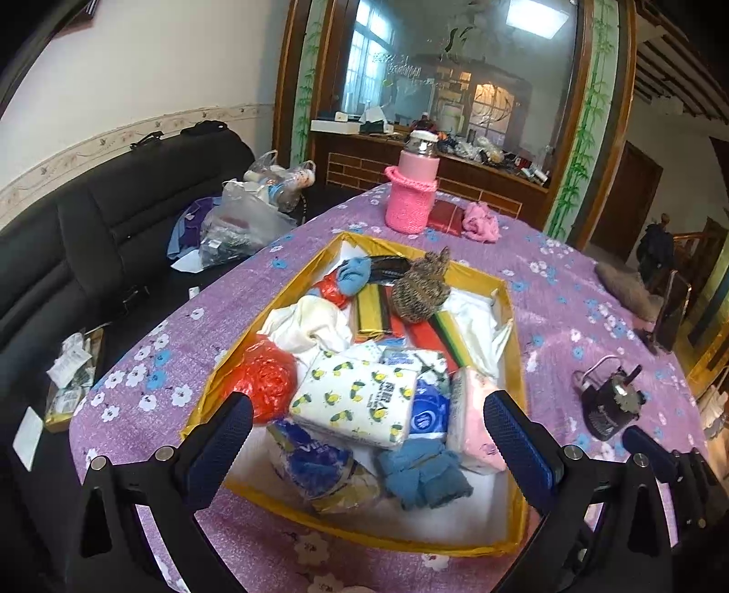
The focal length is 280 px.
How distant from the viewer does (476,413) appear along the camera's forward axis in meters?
0.183

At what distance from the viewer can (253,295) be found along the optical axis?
0.985ft

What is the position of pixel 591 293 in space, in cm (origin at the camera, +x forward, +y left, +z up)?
(46.5, -47.9, 3.9)

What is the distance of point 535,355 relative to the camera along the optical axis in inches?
11.60

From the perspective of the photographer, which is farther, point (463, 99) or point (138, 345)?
point (463, 99)

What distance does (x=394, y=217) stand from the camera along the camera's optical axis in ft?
1.591

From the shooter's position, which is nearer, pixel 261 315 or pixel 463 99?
pixel 261 315

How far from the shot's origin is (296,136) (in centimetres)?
139.0

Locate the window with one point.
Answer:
(364, 86)

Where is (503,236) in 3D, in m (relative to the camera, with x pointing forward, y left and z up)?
(0.581, -0.312, 0.173)

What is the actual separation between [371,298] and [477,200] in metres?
1.089

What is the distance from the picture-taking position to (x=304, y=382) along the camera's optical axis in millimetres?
182

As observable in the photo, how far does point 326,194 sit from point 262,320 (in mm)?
1192

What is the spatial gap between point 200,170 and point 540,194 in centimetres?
149.8

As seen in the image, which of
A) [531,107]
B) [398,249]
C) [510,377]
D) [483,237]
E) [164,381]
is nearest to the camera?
[164,381]

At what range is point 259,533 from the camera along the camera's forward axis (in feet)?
0.428

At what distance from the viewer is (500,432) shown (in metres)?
0.092

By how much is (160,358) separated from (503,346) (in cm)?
34.8
